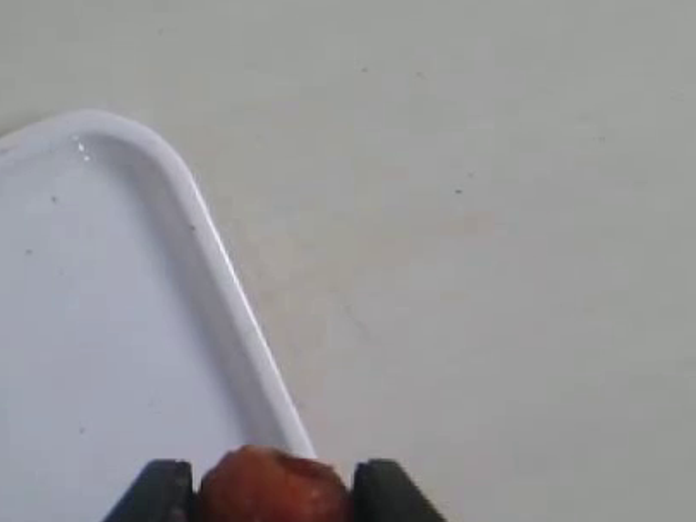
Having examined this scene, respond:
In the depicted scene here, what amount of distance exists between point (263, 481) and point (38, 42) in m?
0.17

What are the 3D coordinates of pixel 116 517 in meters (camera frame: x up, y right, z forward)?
(-0.030, -0.027, 0.095)

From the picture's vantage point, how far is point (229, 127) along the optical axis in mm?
242

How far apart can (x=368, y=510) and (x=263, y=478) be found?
14 millimetres

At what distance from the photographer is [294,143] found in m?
0.24

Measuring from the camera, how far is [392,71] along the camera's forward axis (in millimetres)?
242

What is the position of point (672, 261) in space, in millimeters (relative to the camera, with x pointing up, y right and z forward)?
(0, 92, 255)

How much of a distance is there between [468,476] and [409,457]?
1.9 centimetres

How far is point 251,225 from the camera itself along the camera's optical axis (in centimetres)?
24.6

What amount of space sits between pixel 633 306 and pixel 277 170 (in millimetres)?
111

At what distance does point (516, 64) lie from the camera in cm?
24.3

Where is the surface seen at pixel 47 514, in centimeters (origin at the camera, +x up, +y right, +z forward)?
(-7.9, -9.3, 25.5)

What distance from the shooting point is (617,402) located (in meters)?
0.26

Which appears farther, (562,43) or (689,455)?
(689,455)

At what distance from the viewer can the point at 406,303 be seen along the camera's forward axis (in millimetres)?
252

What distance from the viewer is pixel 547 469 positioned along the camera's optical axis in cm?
26.2

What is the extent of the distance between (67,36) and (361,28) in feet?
0.27

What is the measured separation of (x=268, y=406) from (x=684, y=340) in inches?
4.84

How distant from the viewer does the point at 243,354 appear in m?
0.25
